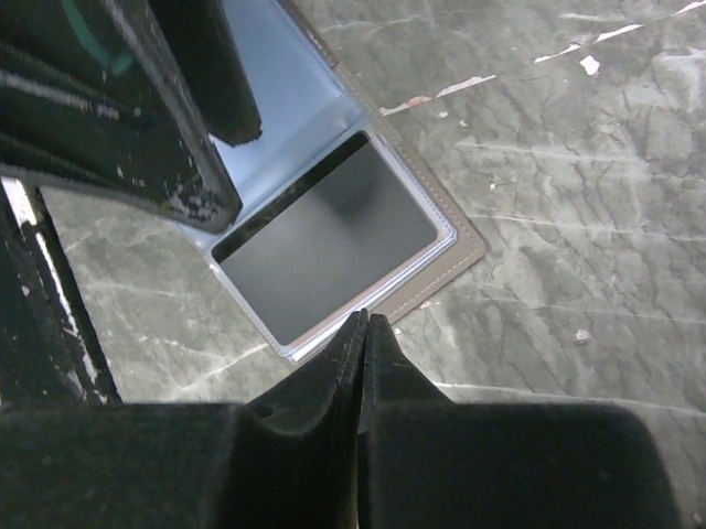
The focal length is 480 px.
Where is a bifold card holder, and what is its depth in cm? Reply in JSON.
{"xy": [349, 239], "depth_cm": 21.2}
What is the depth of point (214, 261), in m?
0.218
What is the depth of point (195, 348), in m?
0.231
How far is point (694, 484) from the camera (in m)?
0.209
